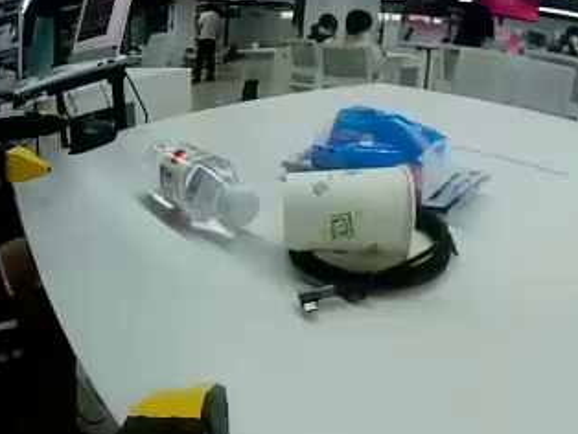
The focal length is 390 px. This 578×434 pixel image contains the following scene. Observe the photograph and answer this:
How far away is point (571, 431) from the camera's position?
132mm

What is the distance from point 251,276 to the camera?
0.942 ft

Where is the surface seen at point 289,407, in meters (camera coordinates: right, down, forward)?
(-0.005, 0.095, 0.179)

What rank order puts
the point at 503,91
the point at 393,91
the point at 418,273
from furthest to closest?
the point at 503,91 > the point at 393,91 > the point at 418,273

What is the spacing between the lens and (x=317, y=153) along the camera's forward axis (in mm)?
434

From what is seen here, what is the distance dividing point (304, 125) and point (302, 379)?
1.882 feet

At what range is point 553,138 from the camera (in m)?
0.676

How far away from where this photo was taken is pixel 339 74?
301.9 cm

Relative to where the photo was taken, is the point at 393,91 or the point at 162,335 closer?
the point at 162,335

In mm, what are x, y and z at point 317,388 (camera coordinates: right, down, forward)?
(10, 89, 189)

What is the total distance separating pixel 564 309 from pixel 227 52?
5663 millimetres

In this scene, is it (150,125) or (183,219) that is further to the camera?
(150,125)

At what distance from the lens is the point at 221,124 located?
0.752 meters

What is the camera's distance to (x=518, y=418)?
149 mm

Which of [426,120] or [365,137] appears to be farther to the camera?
[426,120]

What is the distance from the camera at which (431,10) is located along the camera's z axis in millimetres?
4450

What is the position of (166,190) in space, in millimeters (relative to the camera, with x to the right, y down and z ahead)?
(-122, -25, 367)

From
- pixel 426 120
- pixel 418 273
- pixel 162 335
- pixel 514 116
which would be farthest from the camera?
pixel 514 116

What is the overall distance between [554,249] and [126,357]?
357mm

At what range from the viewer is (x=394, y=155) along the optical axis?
373 millimetres

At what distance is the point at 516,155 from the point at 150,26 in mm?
6317

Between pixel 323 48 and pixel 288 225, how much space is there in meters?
2.968

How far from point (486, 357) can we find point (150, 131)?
711 mm
